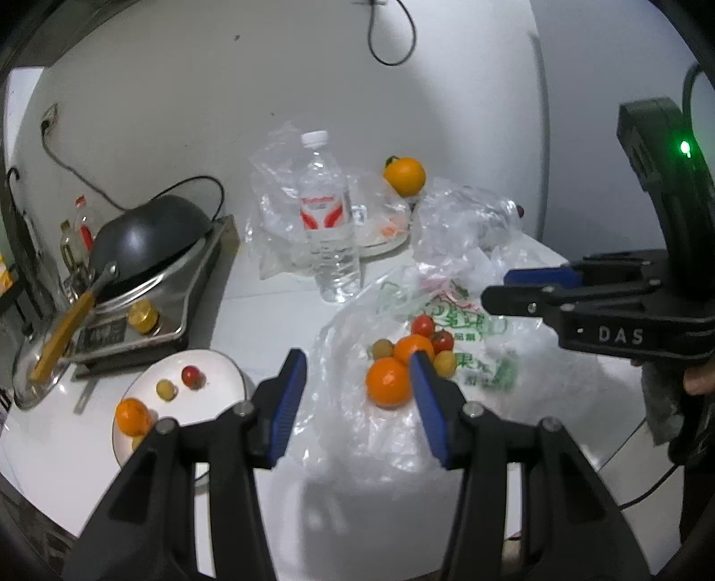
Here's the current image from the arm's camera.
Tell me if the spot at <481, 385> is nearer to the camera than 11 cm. No
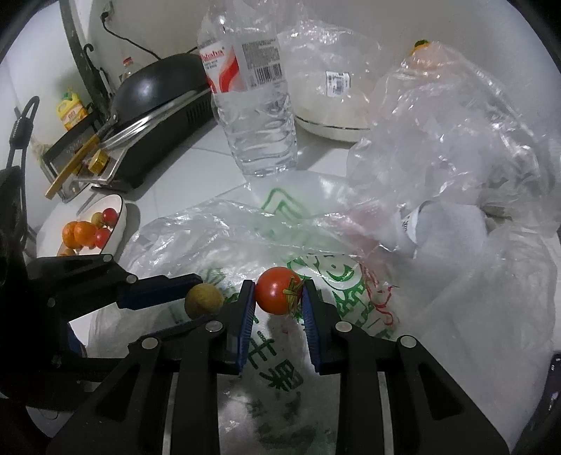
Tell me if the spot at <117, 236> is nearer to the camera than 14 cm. No
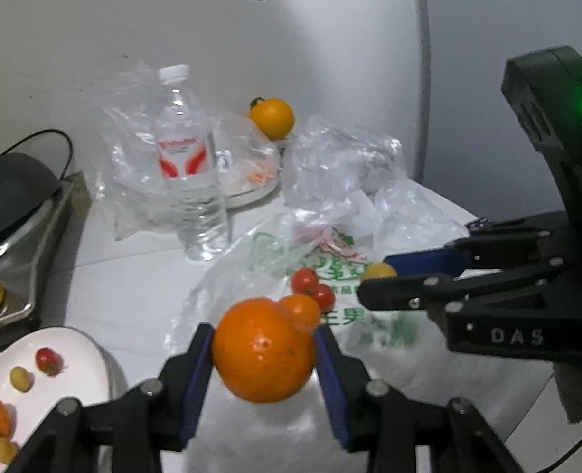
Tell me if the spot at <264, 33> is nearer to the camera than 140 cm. Yes
